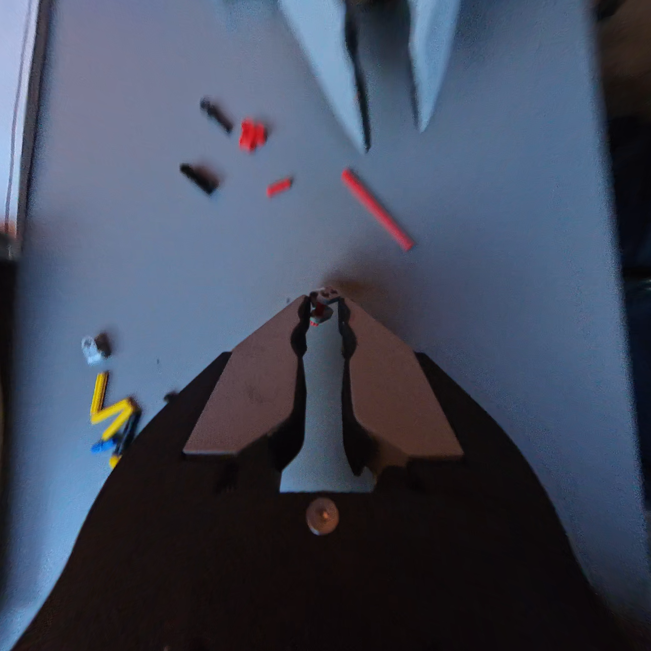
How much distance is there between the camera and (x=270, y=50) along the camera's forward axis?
183mm

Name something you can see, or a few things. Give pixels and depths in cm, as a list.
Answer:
- grey table [493,317]: 16.0 cm

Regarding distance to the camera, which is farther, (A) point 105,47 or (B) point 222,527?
(A) point 105,47

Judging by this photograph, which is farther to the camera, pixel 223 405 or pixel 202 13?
pixel 202 13

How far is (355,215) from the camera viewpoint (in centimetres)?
16.9

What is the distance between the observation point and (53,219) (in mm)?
176

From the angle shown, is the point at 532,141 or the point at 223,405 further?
the point at 532,141

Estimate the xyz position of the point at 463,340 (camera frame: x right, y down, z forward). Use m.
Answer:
(0.080, 0.009, 0.159)

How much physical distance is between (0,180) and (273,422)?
25.0cm

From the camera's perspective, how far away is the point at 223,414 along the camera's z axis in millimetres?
73

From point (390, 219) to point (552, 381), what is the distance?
133 millimetres

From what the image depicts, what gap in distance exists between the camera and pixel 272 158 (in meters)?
0.175

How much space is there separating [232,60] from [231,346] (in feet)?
0.626

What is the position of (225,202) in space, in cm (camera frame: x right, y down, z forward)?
(-6.3, -7.8, 17.3)

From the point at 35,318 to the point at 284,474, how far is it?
18.1cm

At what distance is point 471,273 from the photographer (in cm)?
16.3

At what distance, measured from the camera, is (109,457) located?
161 millimetres

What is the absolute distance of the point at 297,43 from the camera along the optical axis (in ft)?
0.598
